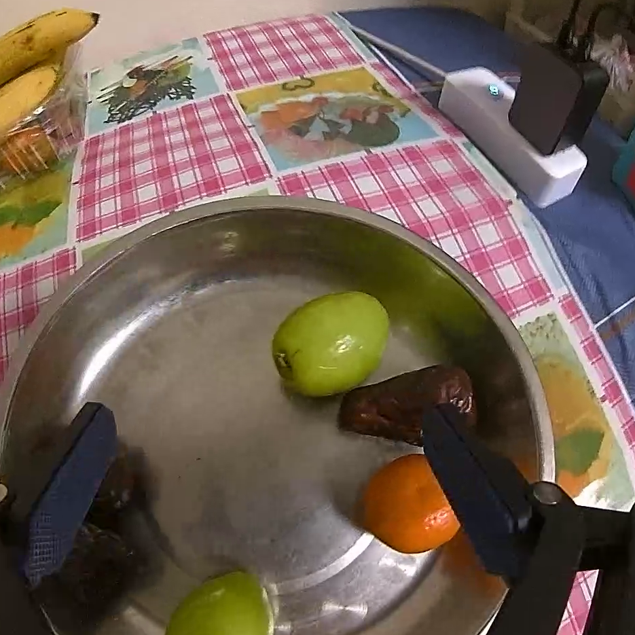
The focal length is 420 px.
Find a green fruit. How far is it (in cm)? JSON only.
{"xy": [330, 343], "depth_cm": 15.4}
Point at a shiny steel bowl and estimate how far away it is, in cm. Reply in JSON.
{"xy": [160, 331], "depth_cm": 19.9}
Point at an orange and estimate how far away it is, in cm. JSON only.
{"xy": [405, 509], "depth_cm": 12.6}
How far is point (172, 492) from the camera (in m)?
0.164
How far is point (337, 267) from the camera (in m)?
0.196
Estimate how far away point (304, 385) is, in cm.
15.7
